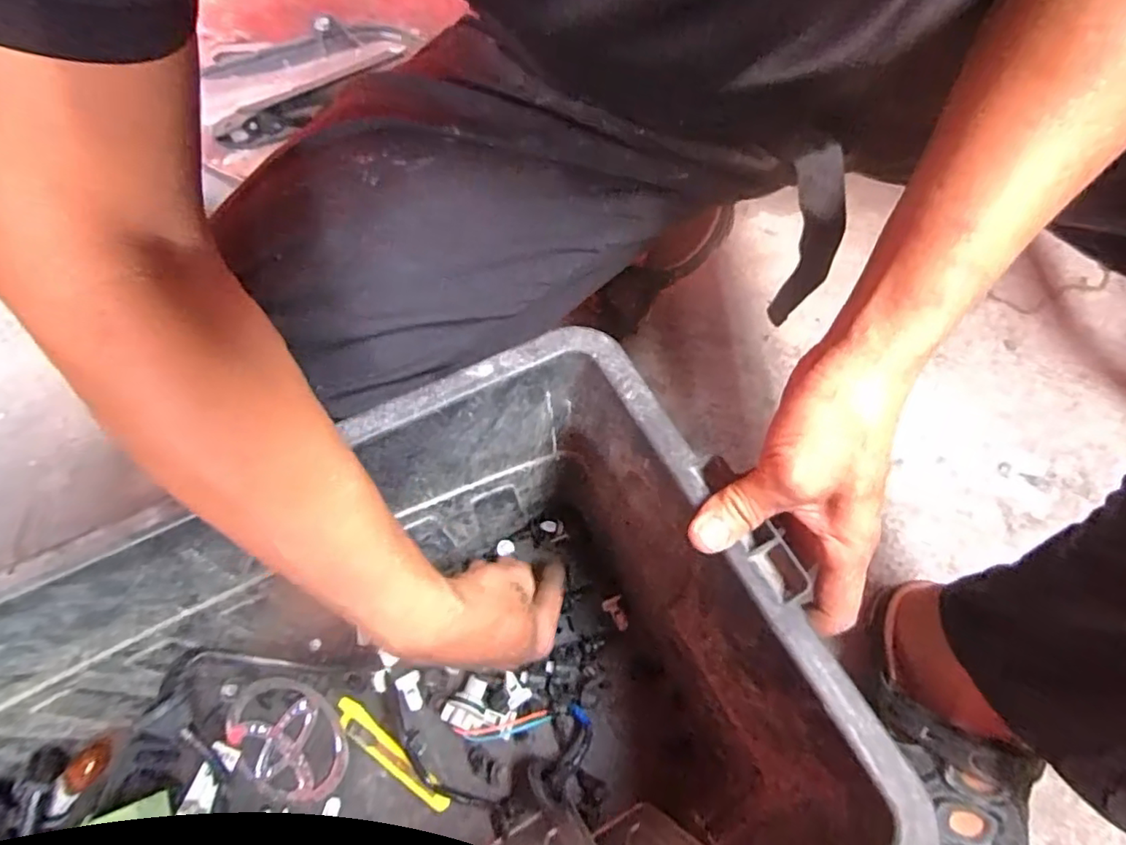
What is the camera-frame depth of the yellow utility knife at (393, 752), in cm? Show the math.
Edge pixels: (337, 702), (442, 813)
Real size parallel to the image plane ≈ 11.8 cm
Size in the image = √((442 − 337)² + (813 − 702)²) = 153 px
Focal length ≈ 570 px
Distance from the camera = focal length × real size ÷ size in the image = 570 × 11.8 ÷ 153 = 44.0 cm
